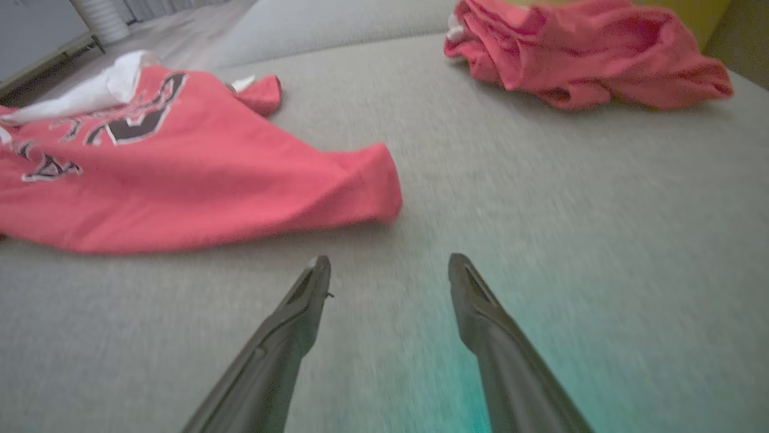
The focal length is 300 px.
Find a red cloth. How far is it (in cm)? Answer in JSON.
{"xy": [580, 52], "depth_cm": 16.9}
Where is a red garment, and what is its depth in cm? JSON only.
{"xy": [169, 173], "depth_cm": 15.5}
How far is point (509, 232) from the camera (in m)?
0.138
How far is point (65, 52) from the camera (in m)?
1.876
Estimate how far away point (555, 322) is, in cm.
11.3
